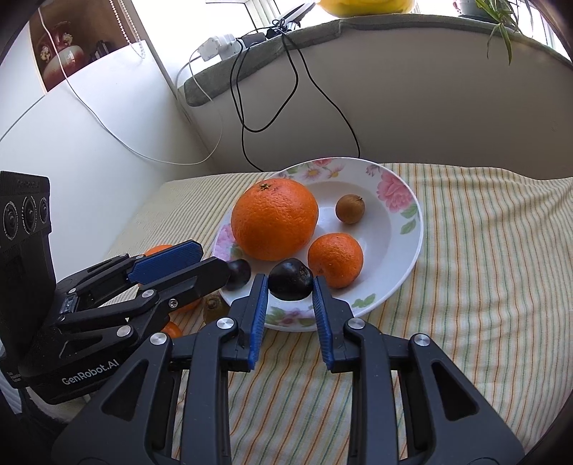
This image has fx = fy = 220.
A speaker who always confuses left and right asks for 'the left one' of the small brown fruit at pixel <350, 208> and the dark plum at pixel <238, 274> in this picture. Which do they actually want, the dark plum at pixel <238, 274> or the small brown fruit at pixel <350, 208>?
the small brown fruit
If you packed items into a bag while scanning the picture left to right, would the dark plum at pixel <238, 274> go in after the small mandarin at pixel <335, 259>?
no
